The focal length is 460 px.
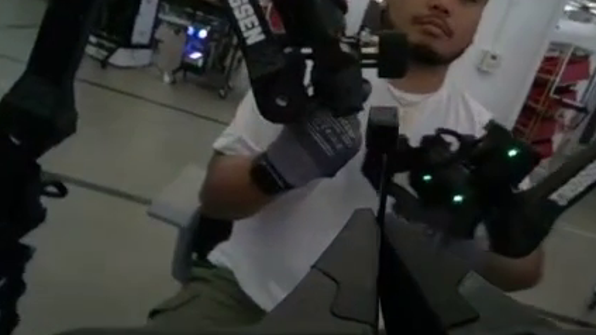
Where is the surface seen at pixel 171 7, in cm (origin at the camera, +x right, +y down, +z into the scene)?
(-150.7, -191.6, 553.3)

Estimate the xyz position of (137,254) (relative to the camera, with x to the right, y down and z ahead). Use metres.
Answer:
(-0.737, 0.399, 2.206)

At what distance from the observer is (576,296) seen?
2.67m

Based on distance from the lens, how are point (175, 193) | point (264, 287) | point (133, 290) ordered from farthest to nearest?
point (133, 290), point (175, 193), point (264, 287)

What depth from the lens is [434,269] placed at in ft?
0.24

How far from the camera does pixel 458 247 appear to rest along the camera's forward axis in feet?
1.97

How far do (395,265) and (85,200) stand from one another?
8.801 ft

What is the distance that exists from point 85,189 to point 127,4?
3468mm

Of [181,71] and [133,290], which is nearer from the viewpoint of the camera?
[133,290]

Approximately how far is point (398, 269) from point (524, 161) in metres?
0.53

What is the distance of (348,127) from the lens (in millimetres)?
540

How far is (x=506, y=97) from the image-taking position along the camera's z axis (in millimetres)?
3075

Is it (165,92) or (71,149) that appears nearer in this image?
(71,149)

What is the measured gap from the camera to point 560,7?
290.0 cm

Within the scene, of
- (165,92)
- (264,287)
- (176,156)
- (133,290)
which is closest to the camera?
(264,287)

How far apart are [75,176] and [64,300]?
106.4 cm

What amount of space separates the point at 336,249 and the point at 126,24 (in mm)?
5885

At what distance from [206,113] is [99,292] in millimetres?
2904

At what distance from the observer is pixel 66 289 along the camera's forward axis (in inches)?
73.41

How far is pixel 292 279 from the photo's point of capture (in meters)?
0.83

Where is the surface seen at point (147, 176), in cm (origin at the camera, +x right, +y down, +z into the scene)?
(-93.6, 5.4, 296.2)

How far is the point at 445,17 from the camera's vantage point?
75.3 centimetres

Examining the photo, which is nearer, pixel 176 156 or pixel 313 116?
pixel 313 116
